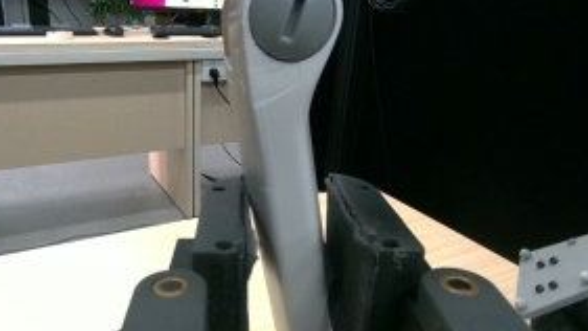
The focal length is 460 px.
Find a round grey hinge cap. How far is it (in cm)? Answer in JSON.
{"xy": [308, 1], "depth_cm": 7.1}
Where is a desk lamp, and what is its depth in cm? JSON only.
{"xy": [275, 109], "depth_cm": 7.8}
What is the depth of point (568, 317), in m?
0.230
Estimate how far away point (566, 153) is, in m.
1.080
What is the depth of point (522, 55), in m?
1.130
